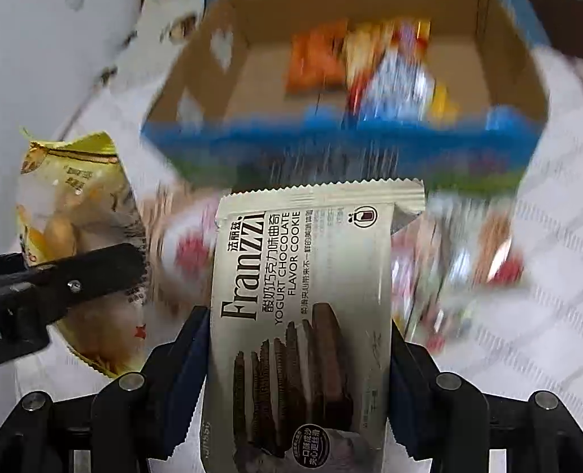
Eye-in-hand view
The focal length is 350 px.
**Between the Franzzi cookie pack near <308, 338> and the bun bag near <82, 236>, what's closest to the camera?**
Franzzi cookie pack

**depth from camera for the point at <329, 26>
In centimeters, please. Roughly is fine. Number only.**
40

**Compare the depth of the point at <117, 115> and the point at <453, 300>; which is closer to the camera?**
point at <453, 300>

**Which one is deeper in the image, the point at <169, 193> or the point at <337, 143>?**
point at <169, 193>

**Seen from the camera, which is farther off, the point at <36, 250> or the point at <24, 67>?**
point at <24, 67>

